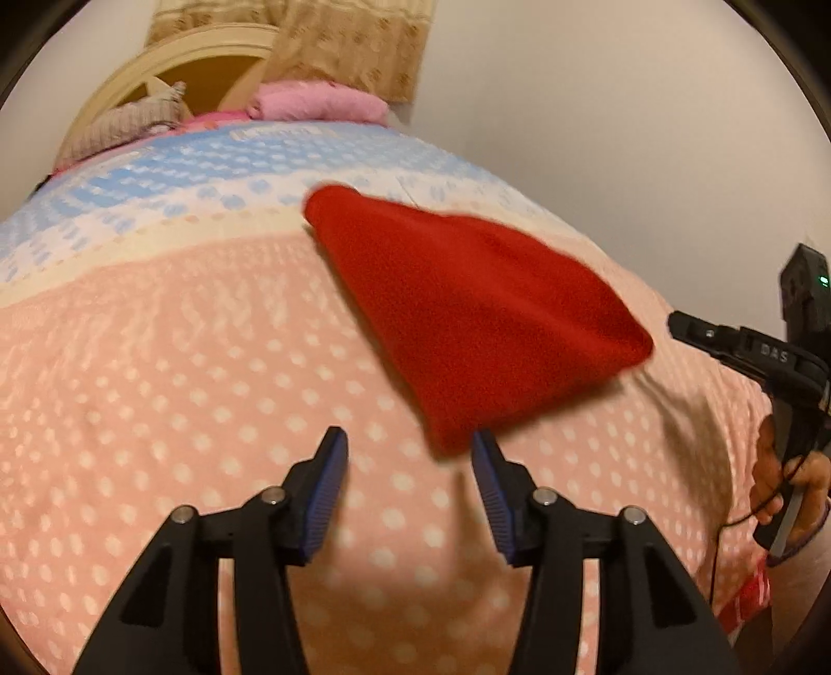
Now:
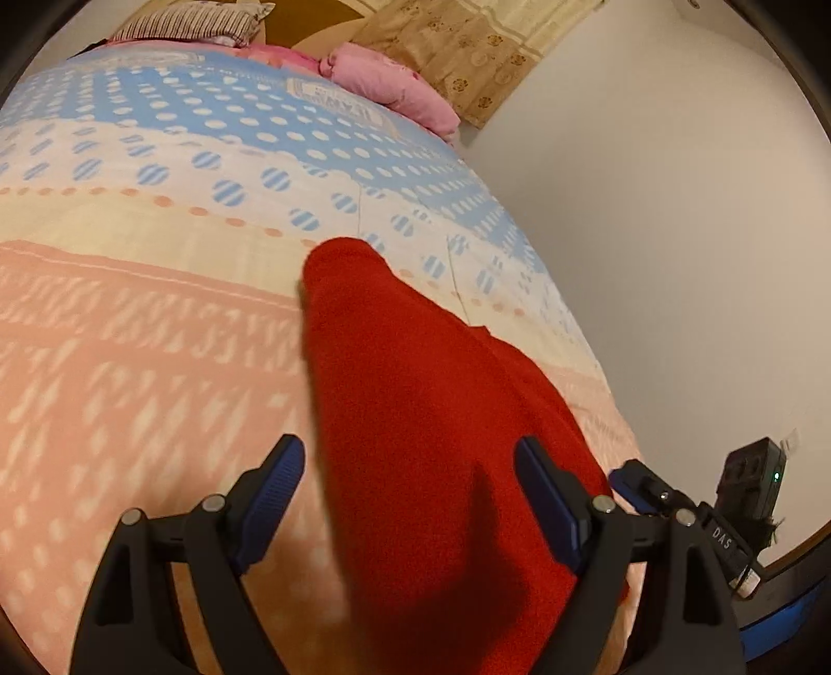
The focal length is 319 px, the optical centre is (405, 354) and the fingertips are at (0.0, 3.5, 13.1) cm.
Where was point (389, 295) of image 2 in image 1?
[369, 206]
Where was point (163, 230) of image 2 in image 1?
[200, 230]
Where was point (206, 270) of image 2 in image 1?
[238, 235]
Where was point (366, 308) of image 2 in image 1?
[355, 214]
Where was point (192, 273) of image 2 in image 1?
[230, 238]
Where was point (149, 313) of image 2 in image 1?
[209, 261]
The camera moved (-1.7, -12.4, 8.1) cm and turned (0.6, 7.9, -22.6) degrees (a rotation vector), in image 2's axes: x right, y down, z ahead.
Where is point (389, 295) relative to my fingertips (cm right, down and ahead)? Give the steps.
Match in image 1: (369, 206)
Lens distortion: too large to triangulate
Depth ≈ 18.4 cm
Right of the camera = (x - centre x) · depth / focal length = (389 - 405) · 18.4 / 319 = -0.9 cm
Down from the camera = (y - centre y) · depth / focal length = (295 - 354) · 18.4 / 319 = -3.4 cm
Offset = (right, down, depth) - fingertips = (-0.9, -3.4, 18.4) - (0.0, 3.5, 13.1) = (-0.9, -6.9, 5.3) cm
Between the fingers? no
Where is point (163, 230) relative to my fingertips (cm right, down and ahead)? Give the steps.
Match in image 1: (200, 230)
Lens distortion: too large to triangulate
Depth ≈ 16.2 cm
Right of the camera ≈ -16.9 cm
Down from the camera ≈ -8.7 cm
Offset = (right, down, depth) - fingertips = (-16.9, -8.7, 16.2) - (0.0, 3.5, 13.1) = (-16.9, -12.2, 3.1) cm
Between the fingers? no
